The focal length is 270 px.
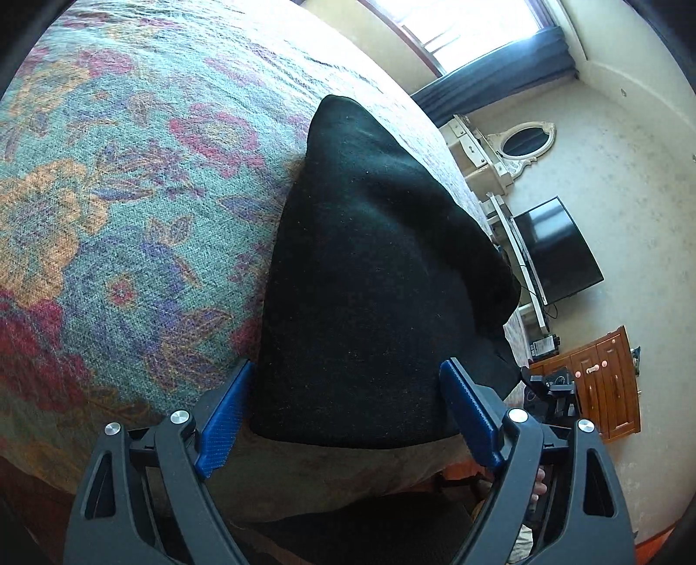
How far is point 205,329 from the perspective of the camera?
9.6 centimetres

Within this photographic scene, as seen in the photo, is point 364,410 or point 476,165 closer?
point 364,410

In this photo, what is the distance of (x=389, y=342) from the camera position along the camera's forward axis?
0.113 metres

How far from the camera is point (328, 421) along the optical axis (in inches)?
3.49

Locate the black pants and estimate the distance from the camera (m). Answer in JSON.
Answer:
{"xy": [374, 283], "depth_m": 0.117}

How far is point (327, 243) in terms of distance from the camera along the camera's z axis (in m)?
0.114

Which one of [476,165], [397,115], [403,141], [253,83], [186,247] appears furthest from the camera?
[476,165]

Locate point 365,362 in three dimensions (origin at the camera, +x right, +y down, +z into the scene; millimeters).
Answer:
(7, 30, 105)

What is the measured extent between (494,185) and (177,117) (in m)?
2.779

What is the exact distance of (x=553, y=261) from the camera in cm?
154.4

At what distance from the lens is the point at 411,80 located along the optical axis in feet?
8.185

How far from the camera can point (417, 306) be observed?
0.130 meters

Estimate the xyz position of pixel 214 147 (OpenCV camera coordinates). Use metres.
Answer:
(-0.082, -0.087, 0.129)

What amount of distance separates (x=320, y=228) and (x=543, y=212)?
243.7cm

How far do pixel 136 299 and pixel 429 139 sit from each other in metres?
1.041

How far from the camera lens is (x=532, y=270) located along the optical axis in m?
1.649

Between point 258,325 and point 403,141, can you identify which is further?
point 403,141

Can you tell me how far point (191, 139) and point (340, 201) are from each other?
10.1 cm
